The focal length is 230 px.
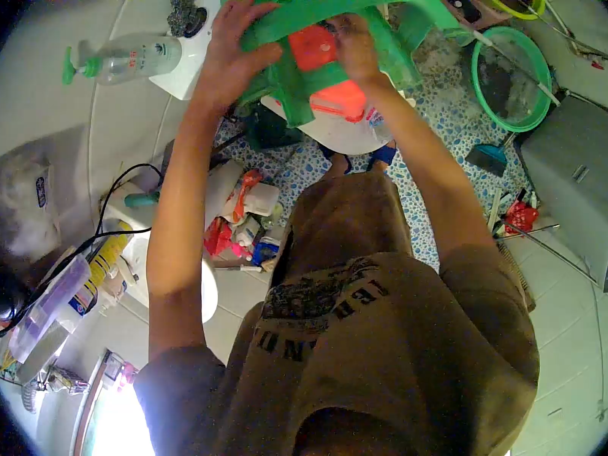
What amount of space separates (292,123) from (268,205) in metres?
0.815

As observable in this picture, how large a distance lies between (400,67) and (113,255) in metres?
0.893

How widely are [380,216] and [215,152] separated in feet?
3.188

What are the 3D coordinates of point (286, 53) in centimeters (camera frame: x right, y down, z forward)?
(-3.9, -33.7, 35.9)

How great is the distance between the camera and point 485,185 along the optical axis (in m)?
1.078

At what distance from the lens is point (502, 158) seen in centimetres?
94.3

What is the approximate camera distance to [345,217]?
0.604m

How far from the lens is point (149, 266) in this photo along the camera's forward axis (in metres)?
0.225

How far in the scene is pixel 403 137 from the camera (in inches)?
11.90

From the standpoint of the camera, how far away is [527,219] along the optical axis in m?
1.016

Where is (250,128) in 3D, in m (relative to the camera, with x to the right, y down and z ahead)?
(-0.275, -0.499, 1.090)

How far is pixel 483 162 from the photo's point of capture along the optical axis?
988 mm

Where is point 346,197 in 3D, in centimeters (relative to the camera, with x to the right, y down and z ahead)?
(12.1, -8.7, 66.5)

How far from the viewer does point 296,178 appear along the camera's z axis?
1267mm

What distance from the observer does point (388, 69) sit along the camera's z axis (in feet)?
1.174
